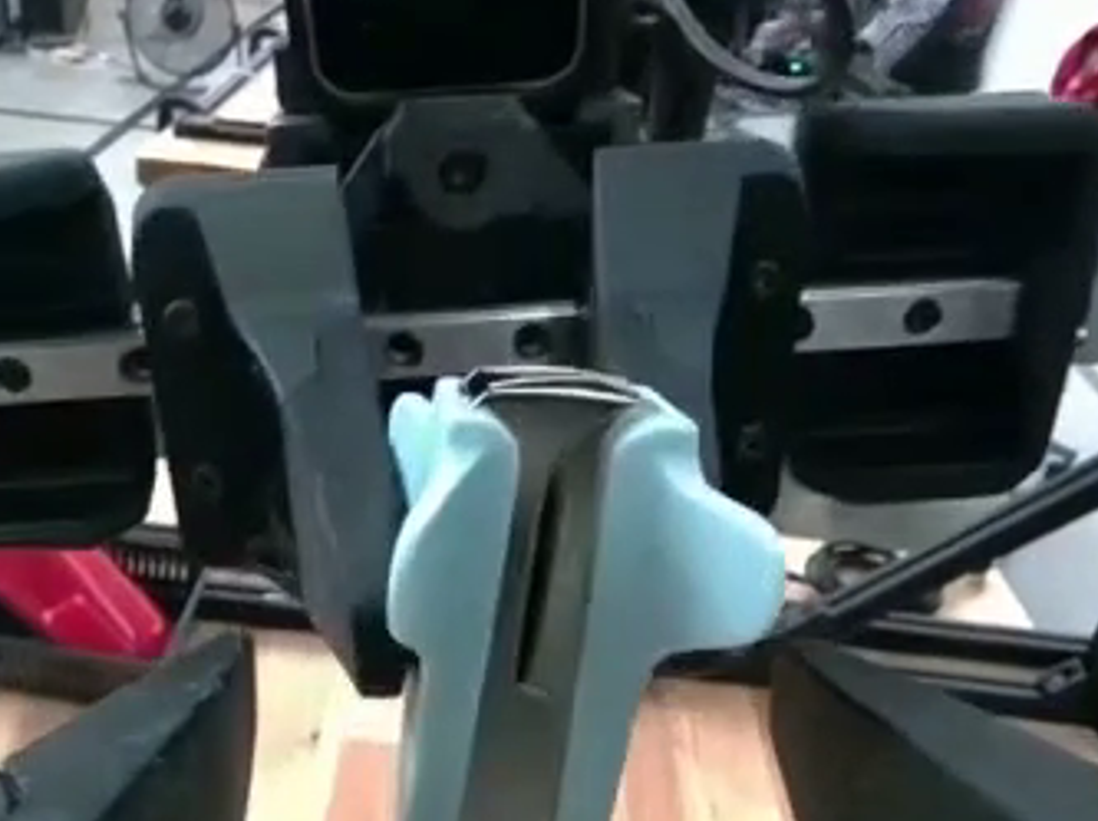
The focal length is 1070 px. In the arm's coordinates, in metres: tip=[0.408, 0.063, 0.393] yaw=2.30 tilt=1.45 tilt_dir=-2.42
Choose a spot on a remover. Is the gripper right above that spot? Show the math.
Remover: pixel (532, 578)
Spot straight below the gripper: (521, 705)
Offset right in the picture: about -0.002 m
Offset up in the picture: about -0.007 m (measured in the arm's xy plane; from this camera angle, the point appears above the landing spot)
Picture right, in the arm's axes = (cos(yaw), sin(yaw)) = (cos(2.30), sin(2.30)) = (-0.666, 0.746)
Picture up, in the arm's axes = (-sin(yaw), cos(yaw)) = (-0.746, -0.666)
Move = offset right * picture right + offset up * picture up = -0.002 * (-0.666, 0.746) + (-0.007) * (-0.746, -0.666) = (0.007, 0.003) m
Goal = tip + move = (0.408, 0.063) + (0.007, 0.003) = (0.415, 0.066) m
Distance to move = sqrt(0.007^2 + 0.003^2) = 0.008 m
Lined up (within 0.02 m)? 0.008 < 0.02, so yes
